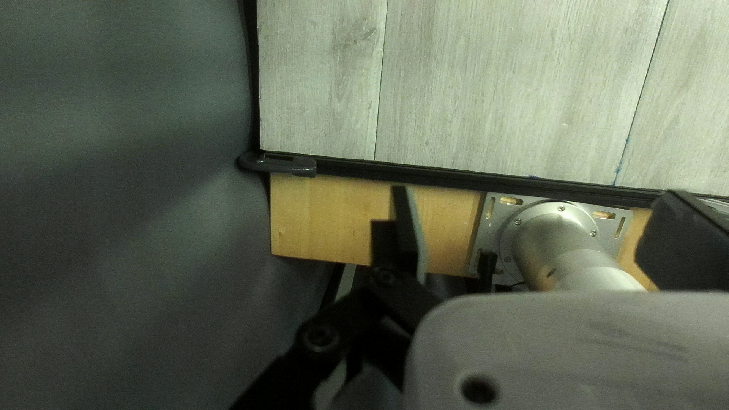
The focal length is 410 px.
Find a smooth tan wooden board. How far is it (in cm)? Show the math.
Pixel: (515, 74)
Edges: (382, 70), (639, 92)
Span in pixels = √((639 - 382)² + (92 - 70)²) = 258 px
True span ≈ 30.4 cm
Distance from the camera = focal length · true span / span in pixels = 410 · 30.4 / 258 = 48.3 cm
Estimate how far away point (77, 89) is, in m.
0.281
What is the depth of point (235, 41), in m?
0.498
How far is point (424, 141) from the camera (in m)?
0.528
